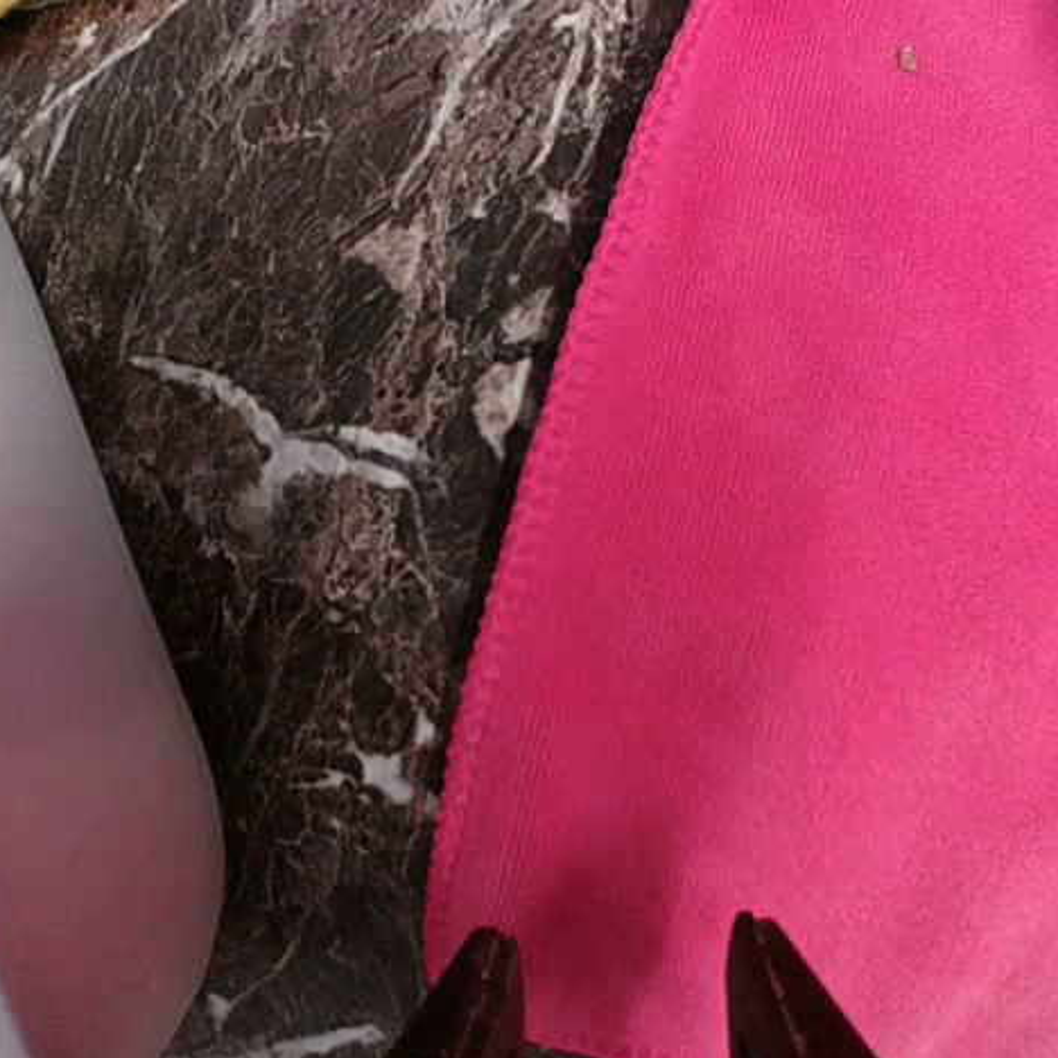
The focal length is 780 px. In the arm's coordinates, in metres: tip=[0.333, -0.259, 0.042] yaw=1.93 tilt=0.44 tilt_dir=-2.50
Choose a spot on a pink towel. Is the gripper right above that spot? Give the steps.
Pink towel: pixel (914, 634)
Where the gripper would land: (644, 881)
Gap right in the picture ~ 0.042 m
Gap up in the picture ~ 0.040 m
Picture right, in the arm's axes = (cos(yaw), sin(yaw)) = (cos(1.93), sin(1.93)) = (-0.352, 0.936)
Picture up, in the arm's axes = (-sin(yaw), cos(yaw)) = (-0.936, -0.352)
Move = gap right * picture right + gap up * picture up = 0.042 * (-0.352, 0.936) + 0.040 * (-0.936, -0.352) = (-0.052, 0.025) m
Target = tip + move = (0.333, -0.259) + (-0.052, 0.025) = (0.281, -0.234) m
Distance to move = sqrt((-0.052)**2 + 0.025**2) = 0.058 m
Lined up (within 0.02 m)? 0.058 >= 0.02, so no
